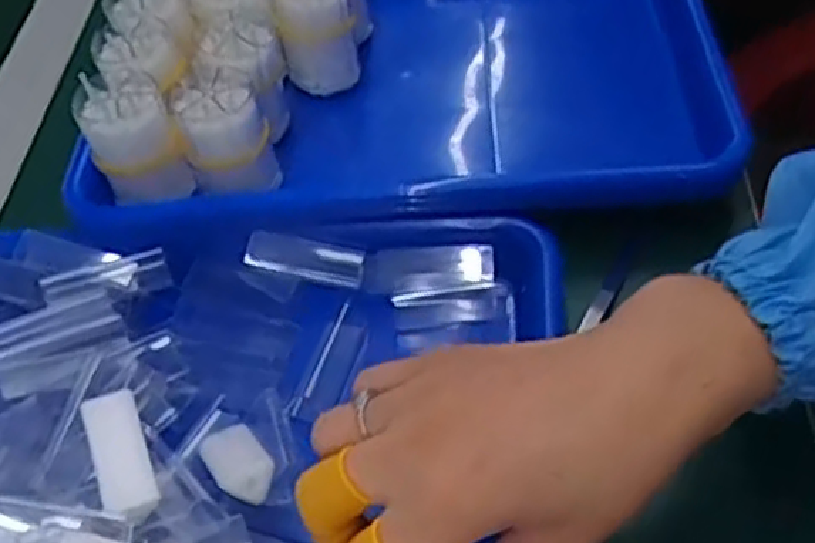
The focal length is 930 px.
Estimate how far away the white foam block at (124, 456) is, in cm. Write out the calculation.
Opposite edges: (104, 394), (136, 521)
True size ~ 4.6 cm
Size in the image = sqrt((136 - 104)**2 + (521 - 394)**2) = 131 px
Distance = focal length * true size / size in the image = 930 * 4.6 / 131 = 32.7 cm
